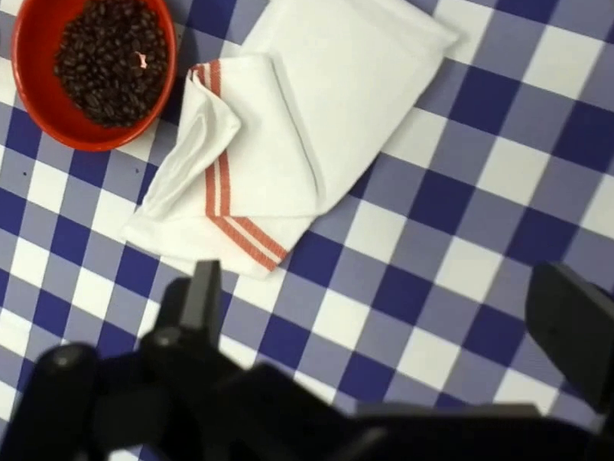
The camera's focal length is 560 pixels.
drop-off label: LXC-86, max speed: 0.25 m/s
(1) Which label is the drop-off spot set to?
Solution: LXC-86
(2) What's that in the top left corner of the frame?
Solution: It's a red bowl holding dark brown beans that look like coffee beans.
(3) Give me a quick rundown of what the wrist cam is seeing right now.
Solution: The camera is looking down at a table covered with a blue and white checkered cloth. A folded white towel with reddish stripes lies near the top, next to a red bowl of dark beans. Dark gripper parts block the bottom and right edges of the view.
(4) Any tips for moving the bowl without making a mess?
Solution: Keep it level and move it slowly so the contents don't spill.
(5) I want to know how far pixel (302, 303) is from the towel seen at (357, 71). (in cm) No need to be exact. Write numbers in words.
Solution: twenty-one centimetres
